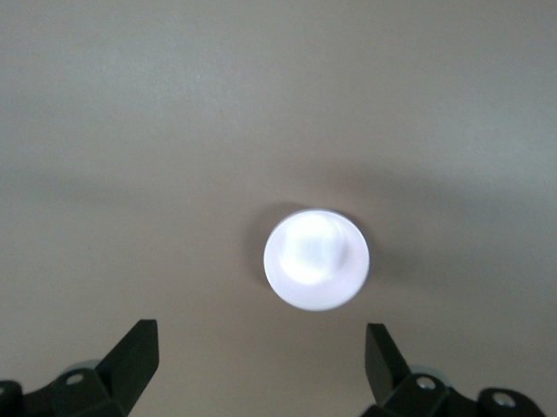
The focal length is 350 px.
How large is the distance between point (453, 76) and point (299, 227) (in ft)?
0.817

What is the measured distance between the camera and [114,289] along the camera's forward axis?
1.541 feet

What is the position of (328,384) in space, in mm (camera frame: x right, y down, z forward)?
(70, 248, 491)

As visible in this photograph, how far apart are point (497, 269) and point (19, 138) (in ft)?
2.025

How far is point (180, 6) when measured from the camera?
0.392m

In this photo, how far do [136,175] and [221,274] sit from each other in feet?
0.539

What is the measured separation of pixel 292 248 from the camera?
44.3 centimetres

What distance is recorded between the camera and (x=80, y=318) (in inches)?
18.93

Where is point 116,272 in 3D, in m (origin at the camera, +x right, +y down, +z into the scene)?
(-0.213, 0.084, 0.464)

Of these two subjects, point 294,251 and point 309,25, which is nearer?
point 309,25

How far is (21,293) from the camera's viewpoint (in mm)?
476

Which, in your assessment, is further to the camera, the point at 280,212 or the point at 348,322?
the point at 348,322

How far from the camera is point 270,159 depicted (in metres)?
0.426

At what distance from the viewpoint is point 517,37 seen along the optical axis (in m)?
0.387

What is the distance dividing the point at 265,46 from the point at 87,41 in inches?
8.03

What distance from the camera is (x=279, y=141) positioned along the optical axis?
1.382 feet

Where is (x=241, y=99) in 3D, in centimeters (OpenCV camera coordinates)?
(-4.3, -12.7, 41.2)

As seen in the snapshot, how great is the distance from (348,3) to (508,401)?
40.3 centimetres

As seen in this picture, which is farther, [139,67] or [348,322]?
[348,322]

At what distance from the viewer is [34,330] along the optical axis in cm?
48.7

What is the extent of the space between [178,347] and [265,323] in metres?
0.127

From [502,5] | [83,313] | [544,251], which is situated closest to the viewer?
[502,5]

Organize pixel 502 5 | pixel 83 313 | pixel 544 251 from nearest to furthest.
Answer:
pixel 502 5
pixel 544 251
pixel 83 313
